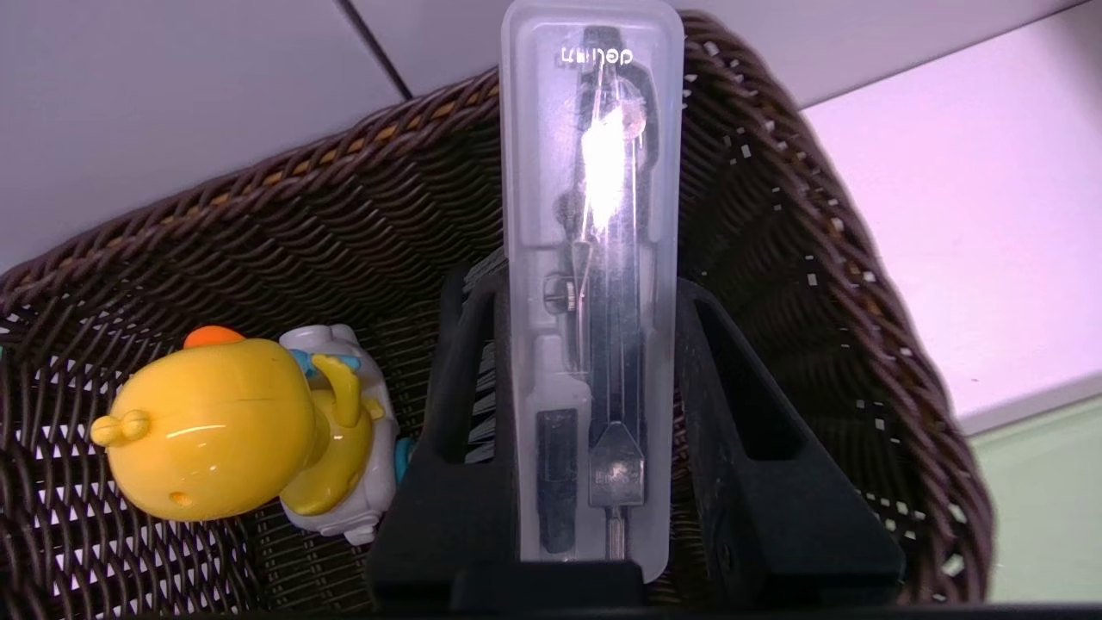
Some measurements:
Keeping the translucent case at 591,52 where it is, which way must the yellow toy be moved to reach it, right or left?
Right.
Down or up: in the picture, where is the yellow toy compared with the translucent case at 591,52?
Down.
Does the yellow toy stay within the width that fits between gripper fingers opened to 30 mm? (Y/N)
N.
